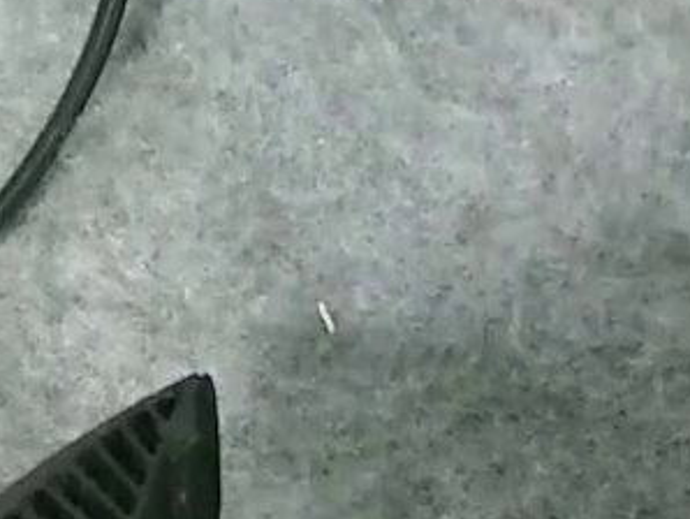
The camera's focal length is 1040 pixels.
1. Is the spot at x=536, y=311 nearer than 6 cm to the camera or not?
No
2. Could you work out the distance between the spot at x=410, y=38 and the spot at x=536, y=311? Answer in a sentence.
The vector from the spot at x=410, y=38 to the spot at x=536, y=311 has a length of 4.2 cm.
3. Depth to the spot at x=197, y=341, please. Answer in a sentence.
Along the camera's viewing axis, the spot at x=197, y=341 is 14.1 cm out.
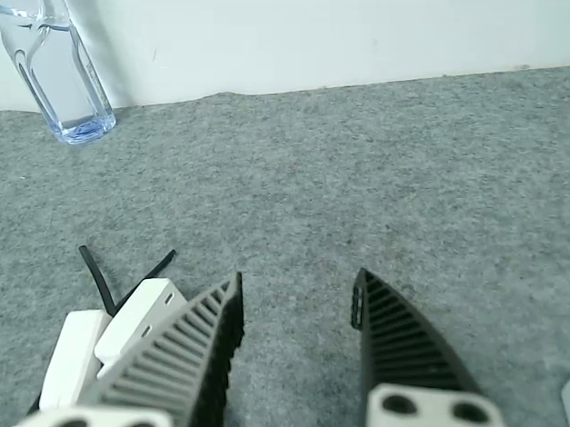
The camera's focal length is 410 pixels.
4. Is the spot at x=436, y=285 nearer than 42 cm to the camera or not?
Yes
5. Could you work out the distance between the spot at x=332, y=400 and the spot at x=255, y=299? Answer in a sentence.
The vector from the spot at x=332, y=400 to the spot at x=255, y=299 has a length of 7.5 cm.
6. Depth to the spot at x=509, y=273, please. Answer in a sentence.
Along the camera's viewing axis, the spot at x=509, y=273 is 24.7 cm out.
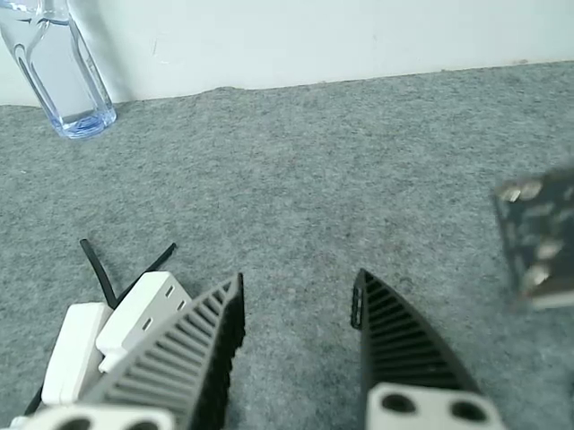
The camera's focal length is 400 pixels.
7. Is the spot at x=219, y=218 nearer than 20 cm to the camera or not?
No
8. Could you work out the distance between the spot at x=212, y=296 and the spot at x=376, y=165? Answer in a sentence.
The vector from the spot at x=212, y=296 to the spot at x=376, y=165 has a length of 24.4 cm.
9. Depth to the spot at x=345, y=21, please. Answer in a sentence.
Along the camera's viewing axis, the spot at x=345, y=21 is 39.5 cm out.
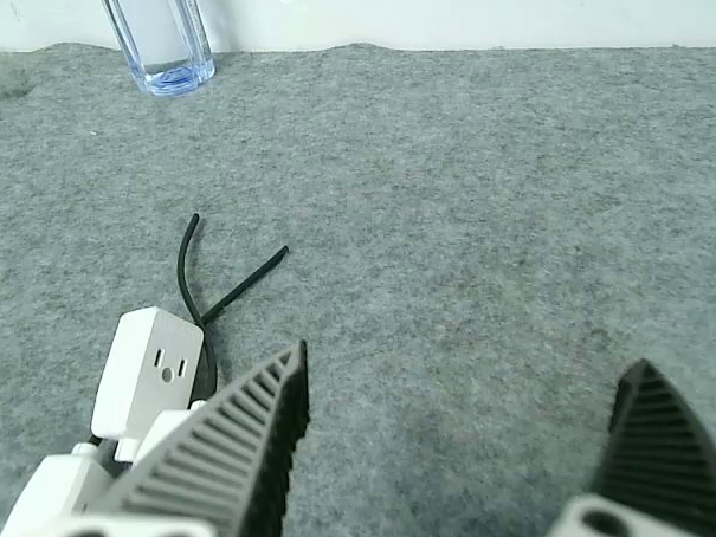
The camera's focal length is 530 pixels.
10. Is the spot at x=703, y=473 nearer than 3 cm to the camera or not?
No
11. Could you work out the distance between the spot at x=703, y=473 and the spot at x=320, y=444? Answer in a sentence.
The vector from the spot at x=703, y=473 to the spot at x=320, y=444 has a length of 15.0 cm.
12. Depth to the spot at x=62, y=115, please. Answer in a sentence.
Along the camera's viewing axis, the spot at x=62, y=115 is 39.8 cm out.
